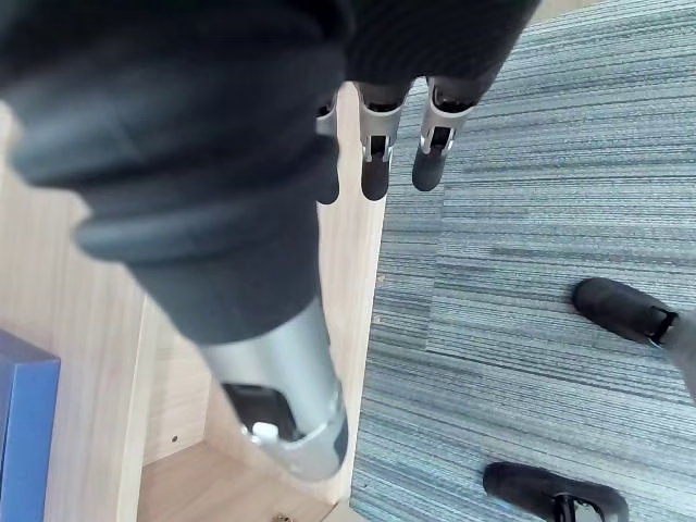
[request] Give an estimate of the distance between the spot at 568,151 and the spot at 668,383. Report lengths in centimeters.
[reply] 36.6
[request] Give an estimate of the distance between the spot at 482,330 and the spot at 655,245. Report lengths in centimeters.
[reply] 26.7
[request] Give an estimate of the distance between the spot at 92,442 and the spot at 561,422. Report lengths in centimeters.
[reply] 60.7
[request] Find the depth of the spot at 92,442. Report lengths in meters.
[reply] 0.304
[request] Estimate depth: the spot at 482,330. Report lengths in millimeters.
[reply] 568
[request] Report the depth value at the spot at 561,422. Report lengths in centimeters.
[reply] 50.3
